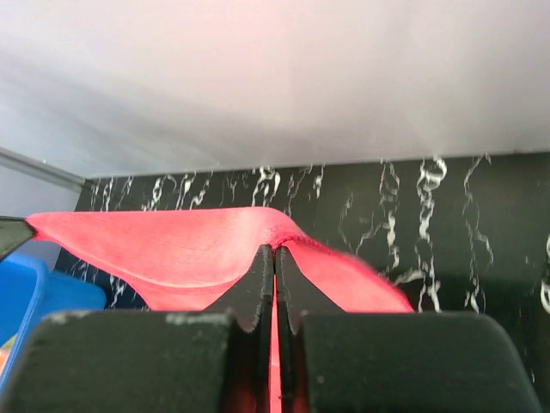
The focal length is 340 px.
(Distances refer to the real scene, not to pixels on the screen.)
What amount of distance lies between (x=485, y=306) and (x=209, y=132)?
34.7 cm

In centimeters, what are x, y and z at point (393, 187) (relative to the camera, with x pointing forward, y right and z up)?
(37.3, 12.7, 2.6)

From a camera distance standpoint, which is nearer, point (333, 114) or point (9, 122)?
point (333, 114)

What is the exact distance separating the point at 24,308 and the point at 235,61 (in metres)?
0.710

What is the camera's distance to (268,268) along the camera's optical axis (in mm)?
115

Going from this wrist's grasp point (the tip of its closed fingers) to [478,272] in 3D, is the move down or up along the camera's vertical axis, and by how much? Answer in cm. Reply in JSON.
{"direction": "down", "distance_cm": 3.7}

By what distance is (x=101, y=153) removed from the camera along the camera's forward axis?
57.6 centimetres

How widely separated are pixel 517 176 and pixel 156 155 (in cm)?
47.4

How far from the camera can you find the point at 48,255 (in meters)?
0.700

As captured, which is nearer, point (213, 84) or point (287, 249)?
point (287, 249)

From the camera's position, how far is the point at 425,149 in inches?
13.83

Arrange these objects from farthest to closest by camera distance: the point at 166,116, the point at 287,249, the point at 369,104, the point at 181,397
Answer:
the point at 166,116, the point at 369,104, the point at 287,249, the point at 181,397

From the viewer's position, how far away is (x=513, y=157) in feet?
1.050

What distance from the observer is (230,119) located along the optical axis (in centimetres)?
37.5

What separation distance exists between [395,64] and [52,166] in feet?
2.450

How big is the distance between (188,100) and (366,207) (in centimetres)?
22.7

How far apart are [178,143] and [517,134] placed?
39.3 centimetres

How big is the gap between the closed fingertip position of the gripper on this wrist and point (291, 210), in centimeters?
28.7

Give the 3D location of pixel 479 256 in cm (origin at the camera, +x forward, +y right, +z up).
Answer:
(30.9, 18.6, -4.3)

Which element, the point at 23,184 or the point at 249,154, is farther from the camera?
the point at 23,184

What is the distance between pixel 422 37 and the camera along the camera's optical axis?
219 mm

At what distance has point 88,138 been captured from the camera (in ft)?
1.709

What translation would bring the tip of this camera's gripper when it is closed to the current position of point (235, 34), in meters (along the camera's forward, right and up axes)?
(0.100, -0.030, 0.150)

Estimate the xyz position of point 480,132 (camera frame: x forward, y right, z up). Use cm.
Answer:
(30.4, 18.5, 7.1)

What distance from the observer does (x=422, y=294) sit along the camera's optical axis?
323mm

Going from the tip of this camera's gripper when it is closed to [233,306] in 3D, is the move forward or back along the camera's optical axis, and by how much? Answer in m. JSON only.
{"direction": "back", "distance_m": 0.066}

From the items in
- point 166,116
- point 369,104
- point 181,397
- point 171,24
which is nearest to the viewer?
point 181,397
